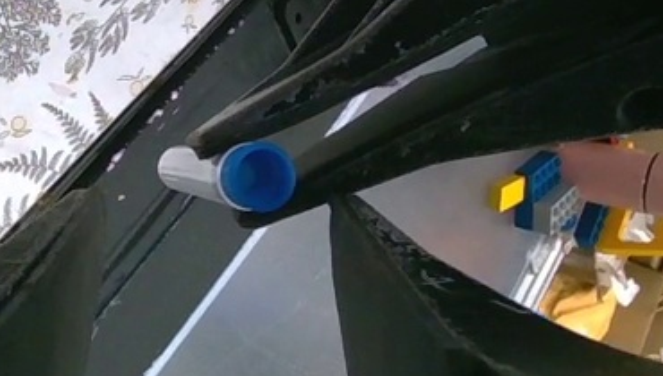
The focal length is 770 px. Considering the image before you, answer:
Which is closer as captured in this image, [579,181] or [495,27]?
[495,27]

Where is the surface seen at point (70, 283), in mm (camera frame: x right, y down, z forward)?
(-39, 14, 112)

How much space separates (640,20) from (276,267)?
417 millimetres

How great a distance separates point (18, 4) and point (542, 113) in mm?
278

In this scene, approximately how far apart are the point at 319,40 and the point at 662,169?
71.4 centimetres

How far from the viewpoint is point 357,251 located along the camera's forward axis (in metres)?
0.120

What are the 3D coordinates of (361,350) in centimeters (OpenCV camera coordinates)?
(0.4, 2.3, 11.7)

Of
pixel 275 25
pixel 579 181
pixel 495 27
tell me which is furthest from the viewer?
pixel 579 181

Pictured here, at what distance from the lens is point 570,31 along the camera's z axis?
13.6 centimetres

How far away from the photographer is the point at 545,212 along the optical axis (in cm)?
81.7

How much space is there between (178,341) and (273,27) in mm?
201

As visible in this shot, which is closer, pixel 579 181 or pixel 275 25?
pixel 275 25

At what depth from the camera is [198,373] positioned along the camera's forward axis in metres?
0.489

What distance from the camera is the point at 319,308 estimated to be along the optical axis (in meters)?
0.586

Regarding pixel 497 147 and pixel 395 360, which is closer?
pixel 395 360

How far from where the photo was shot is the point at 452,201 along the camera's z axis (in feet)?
2.361

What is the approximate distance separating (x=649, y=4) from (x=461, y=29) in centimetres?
3.0

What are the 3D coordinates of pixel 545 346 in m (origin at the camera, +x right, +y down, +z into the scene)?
(0.020, 0.015, 0.080)

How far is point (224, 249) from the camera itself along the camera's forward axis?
483 millimetres

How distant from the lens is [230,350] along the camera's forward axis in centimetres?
51.1

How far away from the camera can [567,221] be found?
2.910ft

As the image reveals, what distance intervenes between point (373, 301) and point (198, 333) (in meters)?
0.391

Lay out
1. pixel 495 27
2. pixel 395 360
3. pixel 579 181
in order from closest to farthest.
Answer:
pixel 395 360 < pixel 495 27 < pixel 579 181
